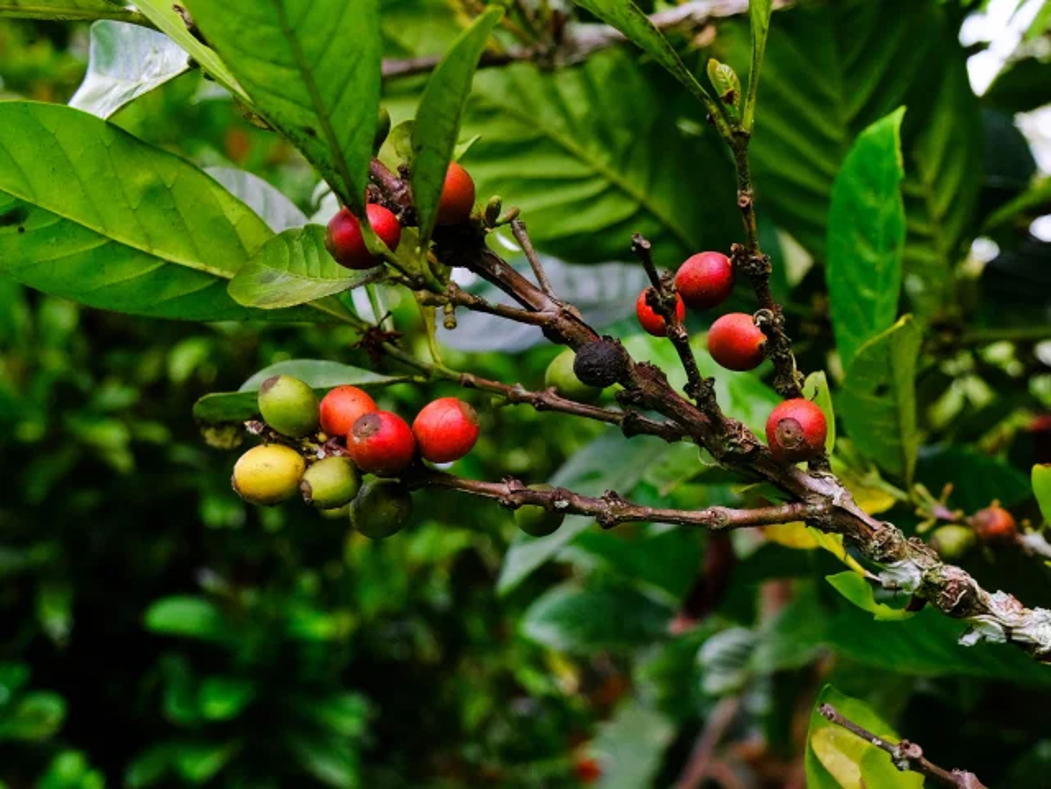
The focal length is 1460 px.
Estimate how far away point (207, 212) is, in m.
0.347
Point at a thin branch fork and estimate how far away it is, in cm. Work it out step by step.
Pixel: (608, 505)
Endpoints: (408, 482), (812, 512)
Span in the image = sqrt((812 - 408)^2 + (512 - 482)^2) = 405 px
Real span ≈ 8.5 cm
Distance from the camera = focal length * real span / span in the image = 1460 * 8.5 / 405 = 30.6 cm
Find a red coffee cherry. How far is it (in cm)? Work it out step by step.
Pixel: (353, 239)
Endpoints: (329, 250), (396, 221)
Span in the image = sqrt((396 - 329)^2 + (250 - 221)^2) = 73 px
Real span ≈ 1.5 cm
Distance from the camera = focal length * real span / span in the image = 1460 * 1.5 / 73 = 30.0 cm
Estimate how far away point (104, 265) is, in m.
0.341
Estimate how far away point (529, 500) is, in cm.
30.7
